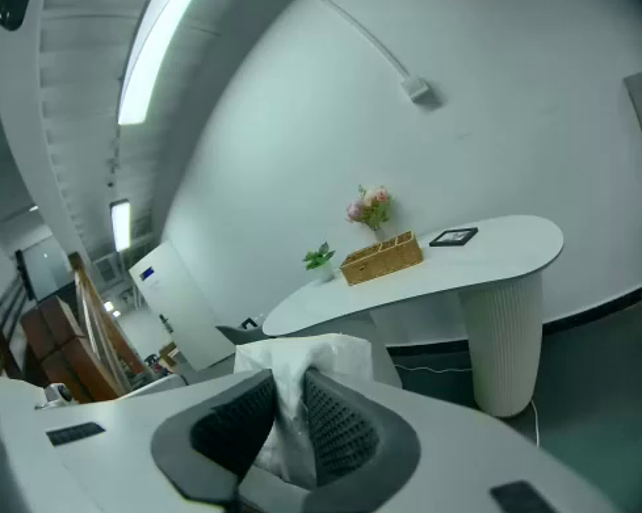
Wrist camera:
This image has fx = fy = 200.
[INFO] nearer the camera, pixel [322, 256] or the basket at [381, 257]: The basket at [381, 257].
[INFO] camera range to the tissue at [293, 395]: 9.0 centimetres.
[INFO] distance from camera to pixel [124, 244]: 199.0 centimetres.
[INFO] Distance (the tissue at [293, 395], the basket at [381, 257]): 72.7 centimetres.
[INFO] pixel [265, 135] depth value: 113.5 centimetres.
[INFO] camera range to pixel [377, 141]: 90.6 centimetres.
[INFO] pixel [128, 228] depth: 181.9 centimetres.
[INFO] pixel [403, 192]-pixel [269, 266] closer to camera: Pixel [403, 192].
